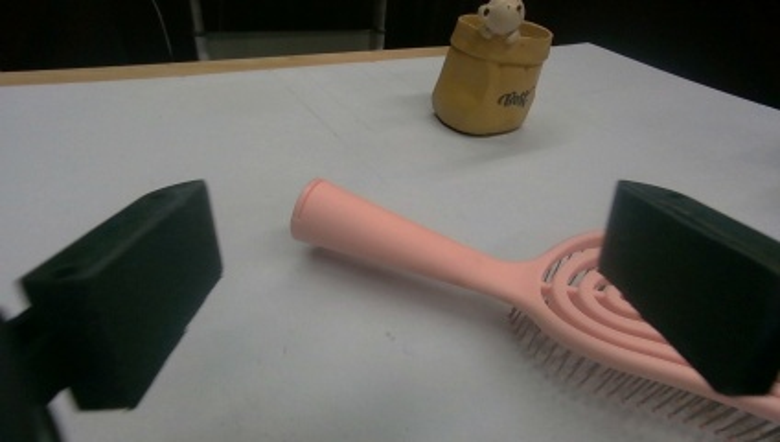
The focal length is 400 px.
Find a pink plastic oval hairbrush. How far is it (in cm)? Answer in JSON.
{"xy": [560, 293], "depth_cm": 15.7}
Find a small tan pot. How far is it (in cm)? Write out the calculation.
Pixel: (492, 69)
Edges: (471, 133), (501, 38)
Apparent span = √((501 − 471)² + (133 − 38)²) = 100 px
Actual span ≈ 7.1 cm
Depth = focal length × actual span ÷ apparent span = 400 × 7.1 ÷ 100 = 28.4 cm
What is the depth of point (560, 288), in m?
0.159
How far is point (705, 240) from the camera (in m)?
0.067
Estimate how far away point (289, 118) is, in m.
0.315
